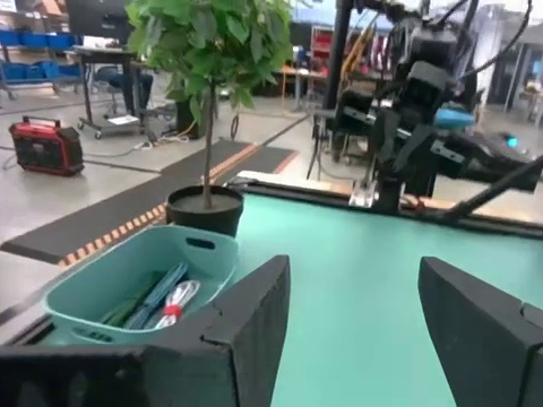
| the bin near (94, 308) up/down from approach axis (gripper frame) | Down 20.6 cm |
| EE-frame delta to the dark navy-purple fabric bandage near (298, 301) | Can't see any dark navy-purple fabric bandage |
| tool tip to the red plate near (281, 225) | Not in this picture |
